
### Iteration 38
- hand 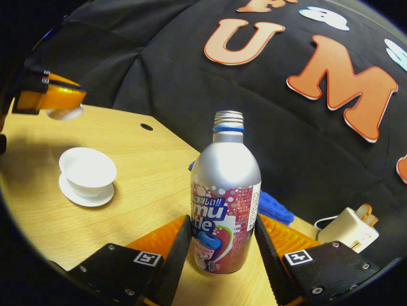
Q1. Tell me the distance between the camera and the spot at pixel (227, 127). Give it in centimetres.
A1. 11.4 centimeters.


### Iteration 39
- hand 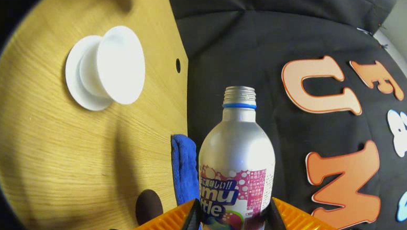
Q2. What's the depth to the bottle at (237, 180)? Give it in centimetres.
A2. 9.7 centimeters.

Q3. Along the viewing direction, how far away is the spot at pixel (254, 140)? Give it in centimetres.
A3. 10.5 centimeters.

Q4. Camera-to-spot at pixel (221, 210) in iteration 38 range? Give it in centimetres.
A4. 10.3 centimeters.

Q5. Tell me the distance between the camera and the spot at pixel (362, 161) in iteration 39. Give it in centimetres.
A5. 31.9 centimeters.

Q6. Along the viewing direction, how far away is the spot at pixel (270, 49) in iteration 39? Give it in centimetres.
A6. 54.6 centimeters.

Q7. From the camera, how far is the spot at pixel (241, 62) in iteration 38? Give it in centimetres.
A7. 42.0 centimeters.

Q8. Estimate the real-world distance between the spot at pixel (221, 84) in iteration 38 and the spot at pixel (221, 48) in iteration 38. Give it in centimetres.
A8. 17.2 centimeters.

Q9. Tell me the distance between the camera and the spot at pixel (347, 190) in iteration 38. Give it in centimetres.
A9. 28.7 centimeters.

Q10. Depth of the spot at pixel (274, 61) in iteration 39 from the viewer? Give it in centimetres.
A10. 53.8 centimeters.

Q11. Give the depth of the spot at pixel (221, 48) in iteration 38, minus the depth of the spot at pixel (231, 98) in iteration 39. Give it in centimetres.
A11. 32.8 centimeters.

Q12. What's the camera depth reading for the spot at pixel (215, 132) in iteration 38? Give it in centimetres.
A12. 12.0 centimeters.

